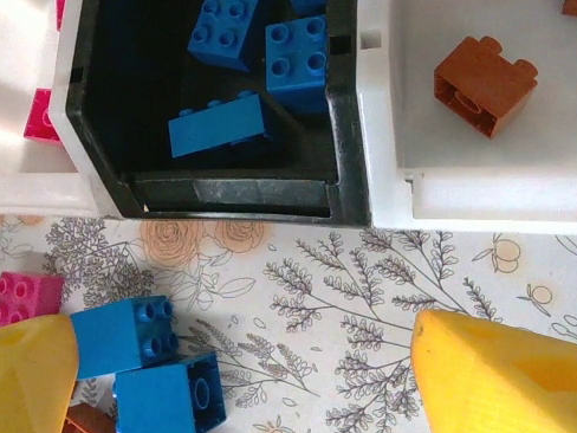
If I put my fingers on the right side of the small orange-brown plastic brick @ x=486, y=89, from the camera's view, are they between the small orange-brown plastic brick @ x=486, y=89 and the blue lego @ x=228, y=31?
no

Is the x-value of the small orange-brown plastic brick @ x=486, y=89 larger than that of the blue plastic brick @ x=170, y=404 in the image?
yes

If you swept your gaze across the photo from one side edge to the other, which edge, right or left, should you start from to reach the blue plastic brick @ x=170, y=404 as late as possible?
right

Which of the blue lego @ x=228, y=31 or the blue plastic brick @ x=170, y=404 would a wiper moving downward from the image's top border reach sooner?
the blue lego

